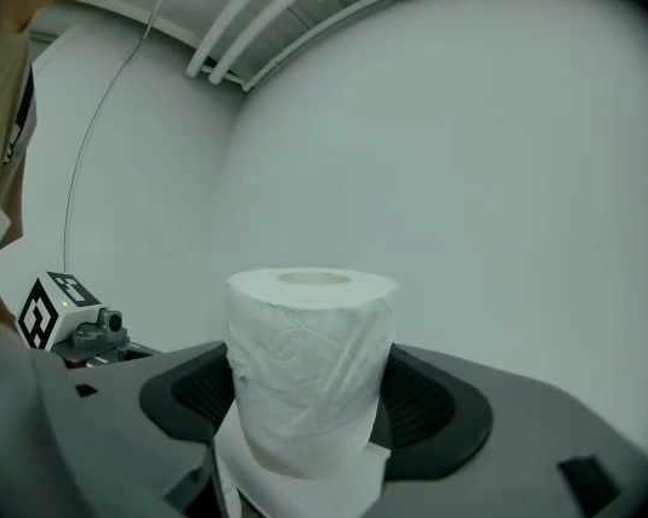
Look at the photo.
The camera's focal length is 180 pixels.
<question>Please give distance of the surface at (192, 182) from the surface at (318, 260). [millimetres] No need to be exact.</question>
<answer>1057mm</answer>
<question>Please give distance of the surface at (317, 262) from the surface at (306, 210). [millimetres] No need to be exact.</question>
<answer>153mm</answer>
<question>Please give distance of the surface at (194, 237) from the surface at (203, 94). [millimetres] No need to be exact.</question>
<answer>1113mm</answer>
<question>So which is further, the surface at (203, 94) or the surface at (318, 260)?</question>
<answer>The surface at (203, 94)</answer>
<question>Hey, which is nearer the camera, the surface at (192, 182) or the surface at (345, 265)?</question>
<answer>The surface at (345, 265)</answer>
